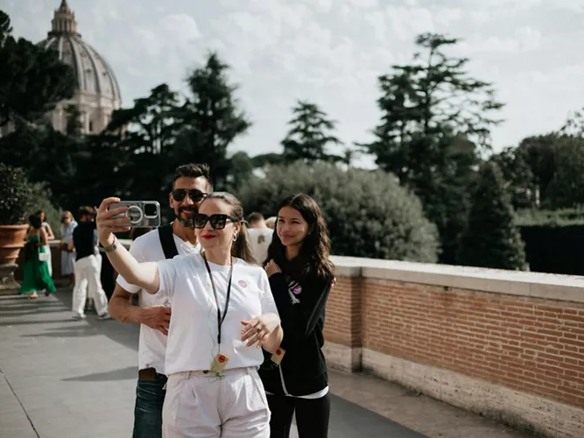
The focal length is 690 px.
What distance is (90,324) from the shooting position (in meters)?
9.58

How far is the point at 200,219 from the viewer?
2405mm

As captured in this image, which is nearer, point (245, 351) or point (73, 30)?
point (245, 351)

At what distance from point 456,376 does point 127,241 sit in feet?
27.5

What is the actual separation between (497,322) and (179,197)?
3276 mm

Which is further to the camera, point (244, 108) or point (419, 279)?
point (244, 108)

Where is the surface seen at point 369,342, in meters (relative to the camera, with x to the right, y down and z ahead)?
(0.76, 1.20, 6.80)

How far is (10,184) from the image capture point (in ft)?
43.4

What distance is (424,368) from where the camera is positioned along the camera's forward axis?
607 centimetres

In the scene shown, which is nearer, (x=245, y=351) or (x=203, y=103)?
(x=245, y=351)

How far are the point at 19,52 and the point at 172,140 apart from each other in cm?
2173

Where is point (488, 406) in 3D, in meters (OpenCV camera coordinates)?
(1.51, 1.44, 5.39)

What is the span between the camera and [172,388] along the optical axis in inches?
91.5

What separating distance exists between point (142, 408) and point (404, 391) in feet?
12.3

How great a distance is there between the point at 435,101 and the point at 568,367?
111 ft

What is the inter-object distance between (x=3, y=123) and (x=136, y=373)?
37.0 ft

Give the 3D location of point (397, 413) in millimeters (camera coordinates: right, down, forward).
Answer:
(829, 1533, 5513)

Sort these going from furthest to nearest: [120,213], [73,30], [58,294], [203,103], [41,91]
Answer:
[203,103]
[73,30]
[41,91]
[58,294]
[120,213]

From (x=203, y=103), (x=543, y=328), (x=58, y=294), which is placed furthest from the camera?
(x=203, y=103)

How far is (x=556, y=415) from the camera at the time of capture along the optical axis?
192 inches

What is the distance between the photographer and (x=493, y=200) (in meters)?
29.4

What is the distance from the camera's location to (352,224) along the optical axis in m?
19.9

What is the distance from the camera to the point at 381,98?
1426 inches
